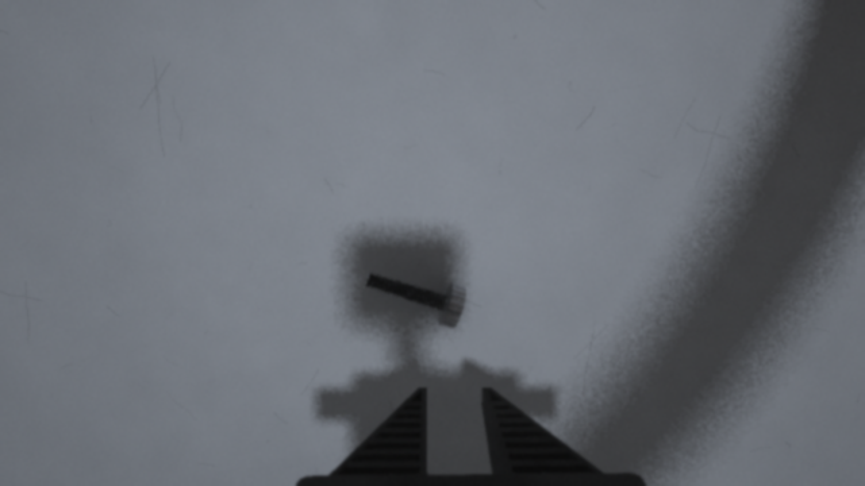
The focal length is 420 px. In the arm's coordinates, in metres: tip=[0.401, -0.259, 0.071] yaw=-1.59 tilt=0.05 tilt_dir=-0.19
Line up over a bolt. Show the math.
Bolt: at (425, 297)
Where the gripper would land: (446, 328)
Gap right in the picture ≈ -0.010 m
Gap up in the picture ≈ 0.021 m
Picture right, in the arm's axes = (cos(yaw), sin(yaw)) = (cos(-1.59), sin(-1.59)) = (-0.019, -1.000)
Picture up, in the arm's axes = (-sin(yaw), cos(yaw)) = (1.000, -0.019)
Move = gap right · picture right + gap up · picture up = -0.010 · (-0.019, -1.000) + 0.021 · (1.000, -0.019) = (0.021, 0.010) m
New position = tip + move = (0.401, -0.259) + (0.021, 0.010) = (0.422, -0.249) m
Distance to move = √(0.021² + 0.010²) = 0.023 m
Lined up before moving (within 0.02 m)? 0.023 ≥ 0.02, so no
